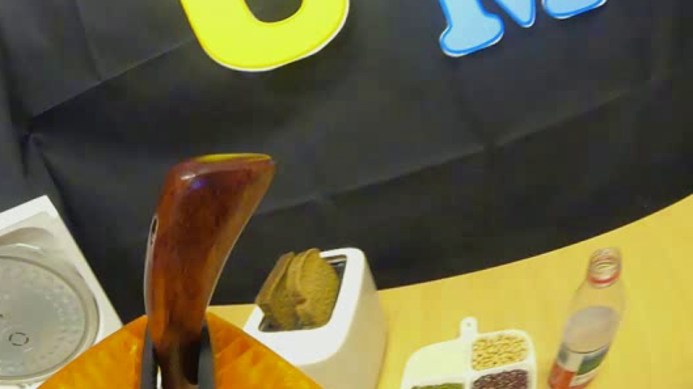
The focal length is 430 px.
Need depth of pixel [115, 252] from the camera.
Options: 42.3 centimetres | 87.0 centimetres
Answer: 87.0 centimetres
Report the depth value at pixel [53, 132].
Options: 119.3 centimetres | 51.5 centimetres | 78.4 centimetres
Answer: 78.4 centimetres
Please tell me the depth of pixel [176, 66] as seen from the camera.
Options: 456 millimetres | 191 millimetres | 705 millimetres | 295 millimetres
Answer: 705 millimetres
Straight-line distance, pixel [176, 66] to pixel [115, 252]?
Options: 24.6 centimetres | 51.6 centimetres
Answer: 51.6 centimetres
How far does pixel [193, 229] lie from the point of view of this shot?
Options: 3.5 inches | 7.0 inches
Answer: 3.5 inches
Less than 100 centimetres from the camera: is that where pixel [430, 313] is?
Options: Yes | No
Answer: Yes
